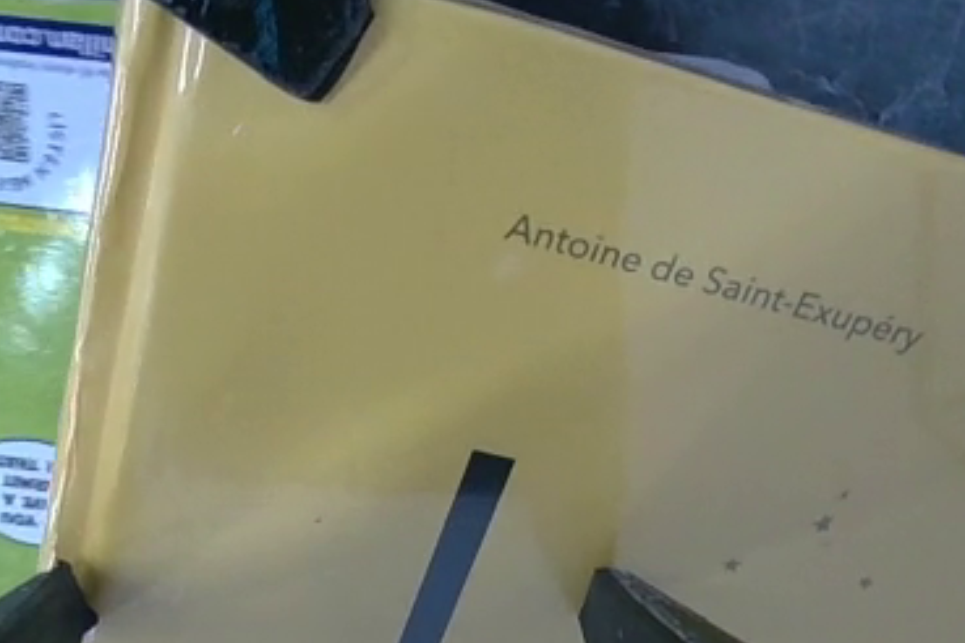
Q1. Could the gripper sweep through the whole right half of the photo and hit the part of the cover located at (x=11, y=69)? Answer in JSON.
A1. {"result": "no"}

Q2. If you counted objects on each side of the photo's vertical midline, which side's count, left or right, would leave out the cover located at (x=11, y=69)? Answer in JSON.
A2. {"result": "right"}

